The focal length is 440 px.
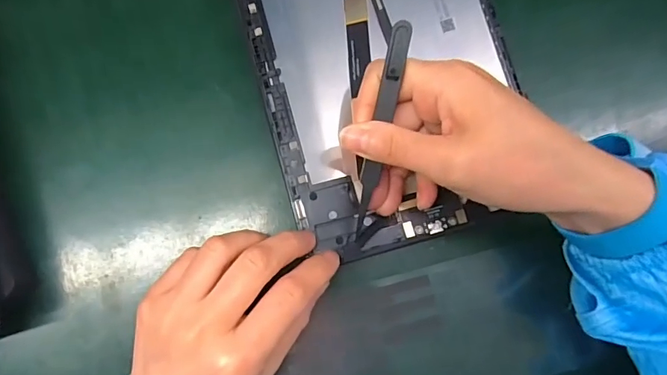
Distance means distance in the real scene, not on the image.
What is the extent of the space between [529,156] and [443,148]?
37mm

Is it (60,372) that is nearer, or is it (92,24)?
(60,372)

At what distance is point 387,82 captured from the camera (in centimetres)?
22.4

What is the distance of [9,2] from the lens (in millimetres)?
284

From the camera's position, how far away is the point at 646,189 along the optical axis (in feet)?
0.71

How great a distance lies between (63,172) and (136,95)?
0.07 meters

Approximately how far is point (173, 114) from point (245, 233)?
10.6 cm

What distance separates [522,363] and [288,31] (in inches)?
10.28

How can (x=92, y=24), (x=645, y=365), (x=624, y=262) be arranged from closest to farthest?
(x=624, y=262)
(x=645, y=365)
(x=92, y=24)

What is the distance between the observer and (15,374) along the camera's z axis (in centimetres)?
25.8

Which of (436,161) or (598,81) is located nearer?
(436,161)

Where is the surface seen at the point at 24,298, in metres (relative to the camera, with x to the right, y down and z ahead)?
(-0.186, 0.067, 0.252)

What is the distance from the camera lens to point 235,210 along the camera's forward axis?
11.11 inches

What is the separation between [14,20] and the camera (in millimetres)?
282

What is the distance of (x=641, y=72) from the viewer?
0.32 meters

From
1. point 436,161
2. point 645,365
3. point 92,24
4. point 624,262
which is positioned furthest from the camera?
point 92,24

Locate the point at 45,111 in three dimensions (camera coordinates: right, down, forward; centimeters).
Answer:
(-18.9, -5.0, 27.4)

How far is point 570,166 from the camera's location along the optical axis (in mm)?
208

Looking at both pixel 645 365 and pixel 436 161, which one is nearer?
pixel 436 161

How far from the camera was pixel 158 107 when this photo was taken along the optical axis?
285 millimetres

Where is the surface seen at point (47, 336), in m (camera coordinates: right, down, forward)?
(-0.175, 0.091, 0.258)

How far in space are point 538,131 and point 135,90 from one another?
0.783 feet
